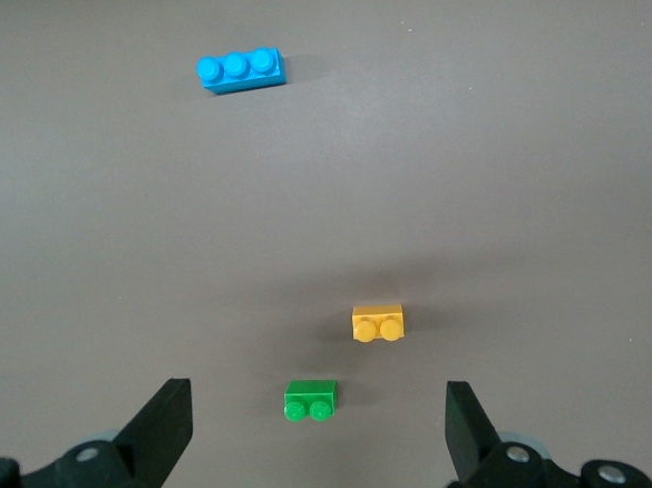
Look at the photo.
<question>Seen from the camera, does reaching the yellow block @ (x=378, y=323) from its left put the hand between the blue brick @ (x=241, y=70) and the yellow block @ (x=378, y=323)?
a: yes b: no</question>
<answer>a</answer>
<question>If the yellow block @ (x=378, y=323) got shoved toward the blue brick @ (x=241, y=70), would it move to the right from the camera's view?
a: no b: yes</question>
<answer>a</answer>
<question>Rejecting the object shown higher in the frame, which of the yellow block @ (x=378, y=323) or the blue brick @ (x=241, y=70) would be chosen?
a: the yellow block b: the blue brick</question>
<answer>a</answer>
